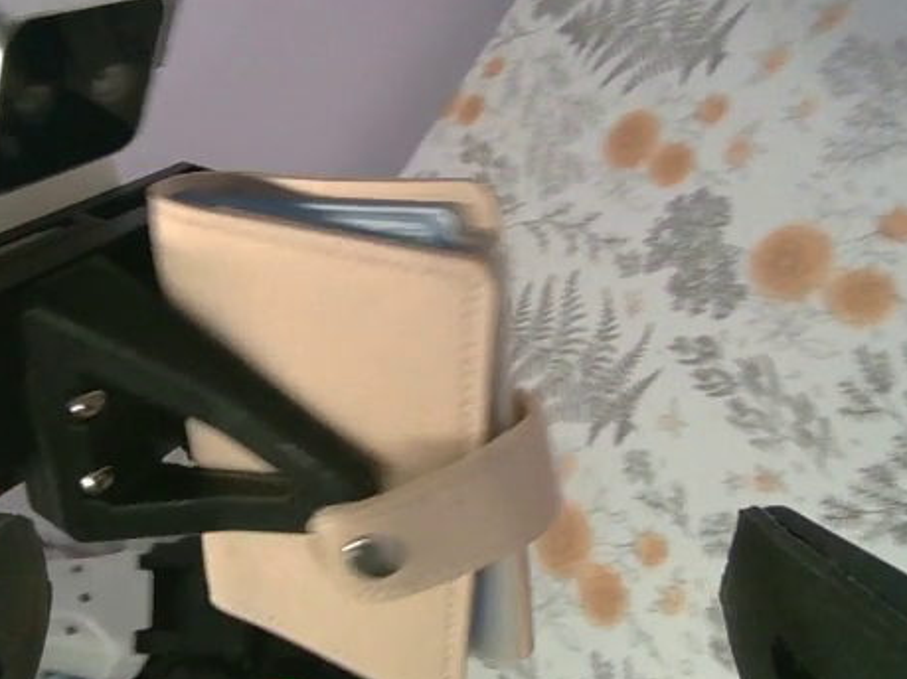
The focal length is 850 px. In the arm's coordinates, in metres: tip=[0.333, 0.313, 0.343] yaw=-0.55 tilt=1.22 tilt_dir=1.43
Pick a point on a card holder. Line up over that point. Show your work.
Card holder: at (366, 346)
Going straight down, the gripper lands: right of the picture
Offset right in the picture ~ -0.033 m
Offset up in the picture ~ 0.048 m
Picture right, in the arm's axes = (cos(yaw), sin(yaw)) = (cos(-0.55), sin(-0.55)) = (0.853, -0.523)
Picture up, in the arm's axes = (-sin(yaw), cos(yaw)) = (0.523, 0.853)
Move = offset right * picture right + offset up * picture up = -0.033 * (0.853, -0.523) + 0.048 * (0.523, 0.853) = (-0.003, 0.058) m
Target = tip + move = (0.333, 0.313) + (-0.003, 0.058) = (0.330, 0.371) m
Length of the move = sqrt((-0.003)**2 + 0.058**2) = 0.058 m
Lined up already (within 0.02 m)? 0.058 >= 0.02, so no
